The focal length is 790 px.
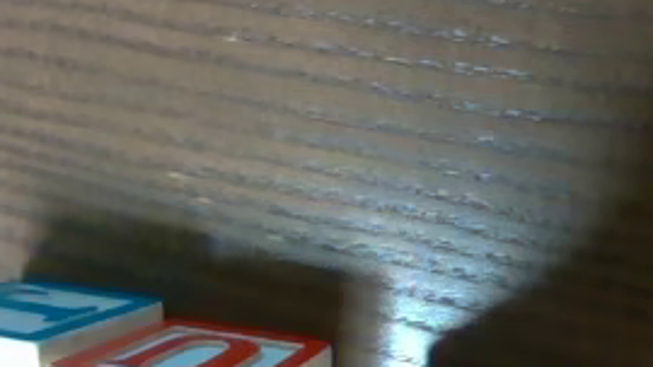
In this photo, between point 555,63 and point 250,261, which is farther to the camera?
point 250,261

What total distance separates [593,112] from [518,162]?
1.3 cm

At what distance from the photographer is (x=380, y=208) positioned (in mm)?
122

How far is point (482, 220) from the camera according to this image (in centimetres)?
11.6

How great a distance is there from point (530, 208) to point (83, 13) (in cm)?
8.1

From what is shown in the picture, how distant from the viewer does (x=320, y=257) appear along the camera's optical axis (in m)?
0.126

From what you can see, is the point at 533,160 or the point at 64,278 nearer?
the point at 533,160

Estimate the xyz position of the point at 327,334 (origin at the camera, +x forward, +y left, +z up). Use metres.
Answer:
(0.127, -0.001, -0.024)

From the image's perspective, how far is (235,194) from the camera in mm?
132

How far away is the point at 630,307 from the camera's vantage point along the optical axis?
0.351 feet

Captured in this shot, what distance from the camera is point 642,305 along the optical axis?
0.349 feet

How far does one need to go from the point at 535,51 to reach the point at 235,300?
2.46 inches

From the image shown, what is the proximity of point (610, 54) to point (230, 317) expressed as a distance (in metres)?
0.073

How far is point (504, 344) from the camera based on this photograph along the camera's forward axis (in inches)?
4.52

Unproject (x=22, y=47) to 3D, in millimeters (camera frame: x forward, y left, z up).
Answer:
(147, 49, 22)

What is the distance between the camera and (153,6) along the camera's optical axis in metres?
0.136

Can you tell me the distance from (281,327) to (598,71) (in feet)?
0.210

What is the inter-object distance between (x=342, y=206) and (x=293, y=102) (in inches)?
0.70

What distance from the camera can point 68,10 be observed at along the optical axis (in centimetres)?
14.3

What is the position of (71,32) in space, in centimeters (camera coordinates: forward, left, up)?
(14.3, 4.1, 2.4)
